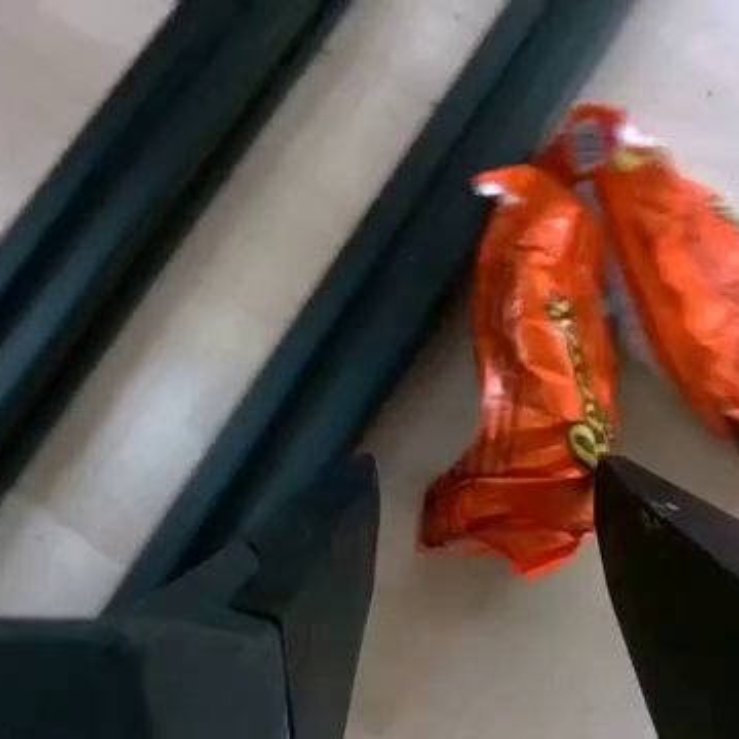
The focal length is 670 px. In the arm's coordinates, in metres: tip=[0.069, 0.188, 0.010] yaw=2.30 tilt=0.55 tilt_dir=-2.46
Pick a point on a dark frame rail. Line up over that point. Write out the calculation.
Dark frame rail: at (370, 267)
Spot straight below the gripper: (494, 490)
Offset right in the picture ≈ -0.022 m
Offset up in the picture ≈ 0.045 m
Picture right, in the arm's axes = (cos(yaw), sin(yaw)) = (cos(2.30), sin(2.30)) = (-0.666, 0.746)
Picture up, in the arm's axes = (-sin(yaw), cos(yaw)) = (-0.746, -0.666)
Move = offset right · picture right + offset up · picture up = -0.022 · (-0.666, 0.746) + 0.045 · (-0.746, -0.666) = (-0.019, -0.046) m
Target = tip + move = (0.069, 0.188) + (-0.019, -0.046) = (0.050, 0.142) m
Distance to move = √((-0.019)² + (-0.046)²) = 0.050 m
Lined up before moving (within 0.02 m)? 0.050 ≥ 0.02, so no
